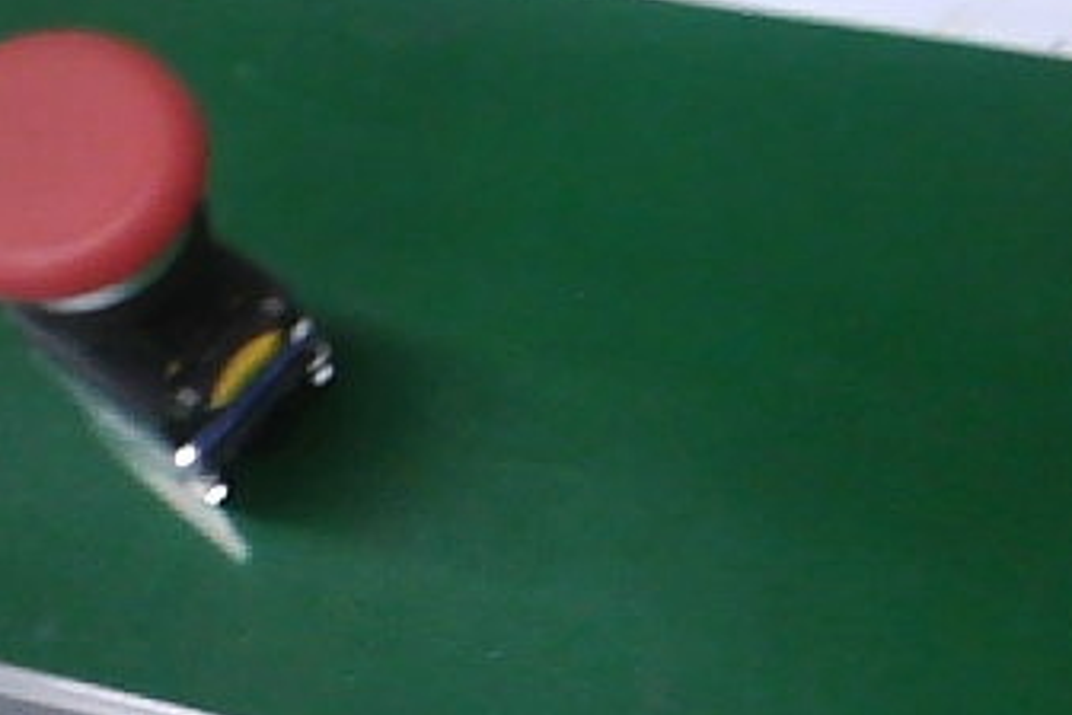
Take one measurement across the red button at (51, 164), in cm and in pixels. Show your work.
Physical span ≈ 3.3 cm
Endpoints: (51, 33), (51, 298)
Span in pixels = 298 - 33 = 265 px
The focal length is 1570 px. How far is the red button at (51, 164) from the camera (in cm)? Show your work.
Depth = focal length × physical span / span in pixels = 1570 × 3.3 / 265 = 19.6 cm
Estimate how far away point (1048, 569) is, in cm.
23.9
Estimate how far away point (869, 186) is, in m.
0.27
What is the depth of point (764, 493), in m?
0.25
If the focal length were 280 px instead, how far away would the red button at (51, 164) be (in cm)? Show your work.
Depth = focal length × physical span / span in pixels = 280 × 3.3 / 265 = 3.5 cm
